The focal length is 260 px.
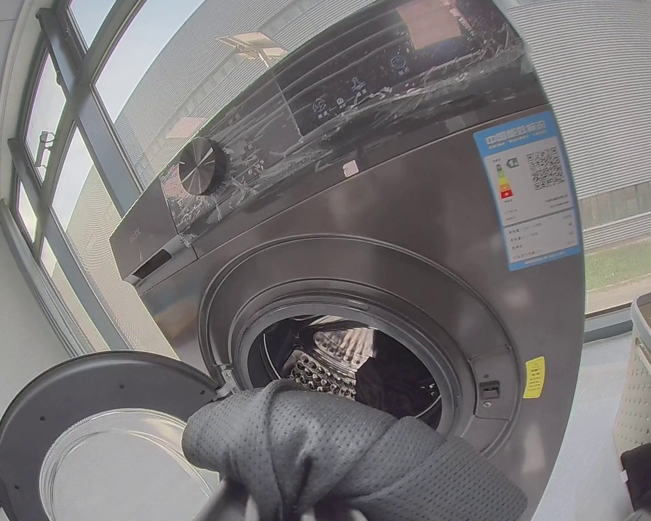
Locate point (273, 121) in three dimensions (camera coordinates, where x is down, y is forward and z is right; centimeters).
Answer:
(-12.2, 21.6, -4.0)

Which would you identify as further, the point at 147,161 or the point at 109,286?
the point at 109,286

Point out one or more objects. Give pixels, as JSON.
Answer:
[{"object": "bunched cloth", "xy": [352, 467]}]

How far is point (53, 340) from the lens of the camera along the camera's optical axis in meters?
2.05

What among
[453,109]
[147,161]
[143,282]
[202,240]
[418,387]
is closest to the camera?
[453,109]

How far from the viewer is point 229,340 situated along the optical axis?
14.01 inches

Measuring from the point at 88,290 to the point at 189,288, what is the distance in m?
2.37

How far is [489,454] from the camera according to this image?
0.26 metres

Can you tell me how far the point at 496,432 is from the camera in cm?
25.3

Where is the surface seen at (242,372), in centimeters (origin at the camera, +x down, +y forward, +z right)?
(17.5, 36.8, -12.7)

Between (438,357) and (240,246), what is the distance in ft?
0.79

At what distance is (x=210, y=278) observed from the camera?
0.31 meters

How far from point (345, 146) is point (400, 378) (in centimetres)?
46.7

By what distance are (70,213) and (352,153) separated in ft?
8.00

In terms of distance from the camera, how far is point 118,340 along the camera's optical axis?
5.982ft

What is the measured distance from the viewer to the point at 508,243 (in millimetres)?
194

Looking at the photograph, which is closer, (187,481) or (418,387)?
(187,481)

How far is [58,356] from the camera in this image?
79.46 inches
